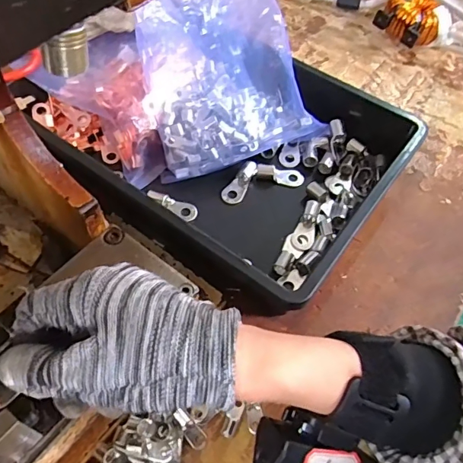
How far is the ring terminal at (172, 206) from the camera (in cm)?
44.5
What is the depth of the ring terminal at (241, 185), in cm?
46.6
